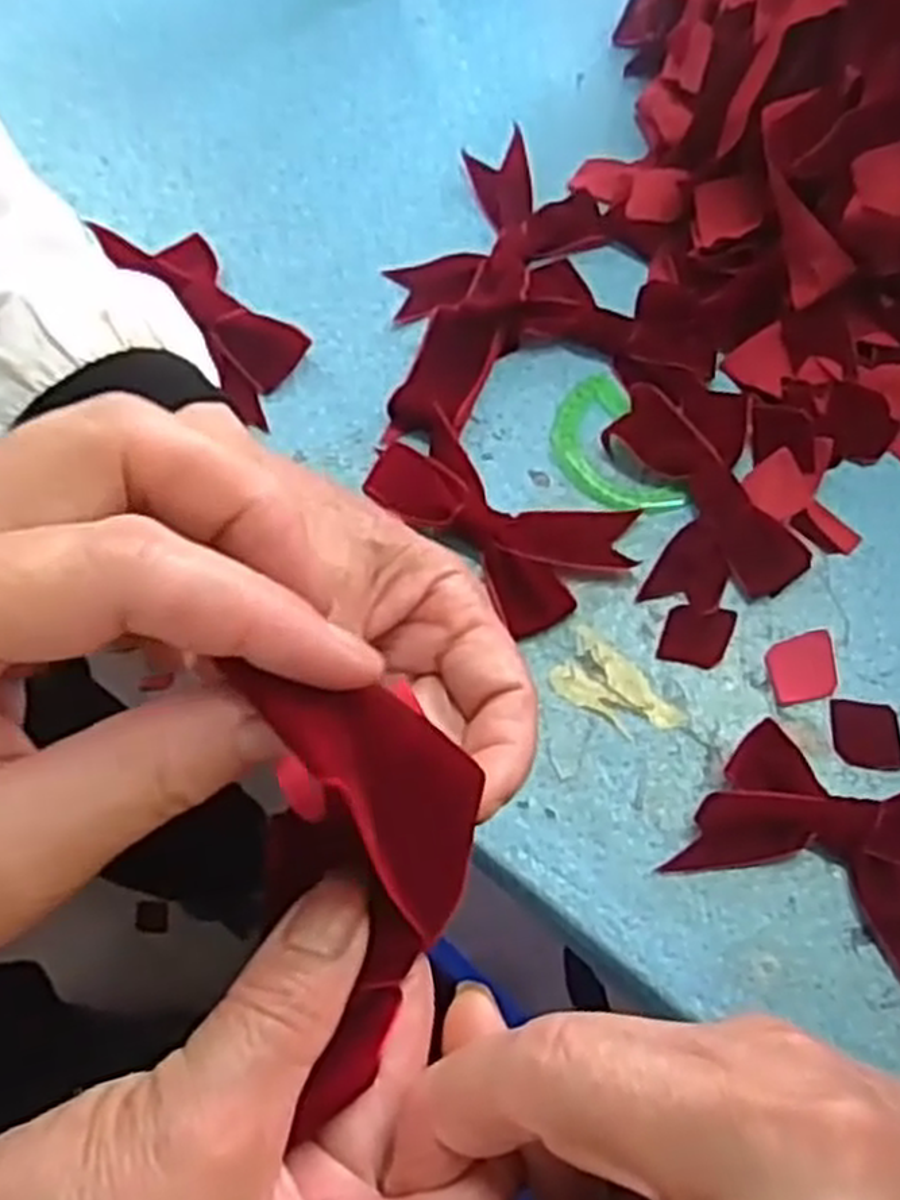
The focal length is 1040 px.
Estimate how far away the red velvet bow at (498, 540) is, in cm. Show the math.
Endpoints: (374, 462), (632, 568)
Real size ~ 14.4 cm
Size in the image = sqrt((632 - 374)**2 + (568 - 462)**2) = 279 px
Distance from the camera = focal length * real size / size in the image = 1040 * 14.4 / 279 = 53.7 cm
